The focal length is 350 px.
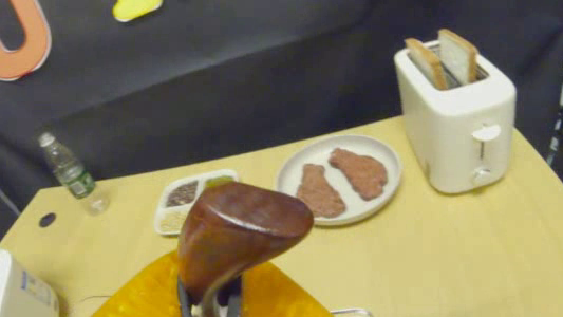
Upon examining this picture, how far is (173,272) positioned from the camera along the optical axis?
0.120 m

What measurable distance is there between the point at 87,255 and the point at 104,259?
0.165 feet

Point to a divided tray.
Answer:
[187,200]

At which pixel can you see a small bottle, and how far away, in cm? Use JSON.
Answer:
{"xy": [66, 165], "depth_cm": 59.5}

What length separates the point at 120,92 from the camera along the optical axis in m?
0.721

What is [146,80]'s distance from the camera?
708 mm

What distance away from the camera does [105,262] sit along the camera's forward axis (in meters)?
0.528

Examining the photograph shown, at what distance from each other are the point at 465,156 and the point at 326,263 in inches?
9.39

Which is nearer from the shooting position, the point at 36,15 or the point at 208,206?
the point at 208,206

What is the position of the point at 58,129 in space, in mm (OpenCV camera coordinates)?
(-598, -76, 772)

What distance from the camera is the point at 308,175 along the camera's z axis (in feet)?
1.873

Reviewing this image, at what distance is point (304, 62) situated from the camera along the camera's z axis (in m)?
0.690

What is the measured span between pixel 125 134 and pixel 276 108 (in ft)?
1.266

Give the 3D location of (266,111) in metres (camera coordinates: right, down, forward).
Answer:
(-0.032, -0.119, 0.755)

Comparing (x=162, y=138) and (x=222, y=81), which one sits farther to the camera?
(x=162, y=138)

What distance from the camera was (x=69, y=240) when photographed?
23.85 inches

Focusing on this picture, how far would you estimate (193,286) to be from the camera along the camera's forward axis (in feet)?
0.353

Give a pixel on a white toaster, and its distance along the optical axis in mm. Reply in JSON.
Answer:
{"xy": [456, 120], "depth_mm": 374}

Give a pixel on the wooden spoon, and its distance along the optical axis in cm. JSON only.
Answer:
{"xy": [240, 226], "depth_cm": 8.8}

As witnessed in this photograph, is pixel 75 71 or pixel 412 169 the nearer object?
pixel 412 169

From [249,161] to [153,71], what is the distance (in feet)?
1.043

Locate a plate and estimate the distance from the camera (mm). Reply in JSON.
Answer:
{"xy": [338, 179], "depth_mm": 553}
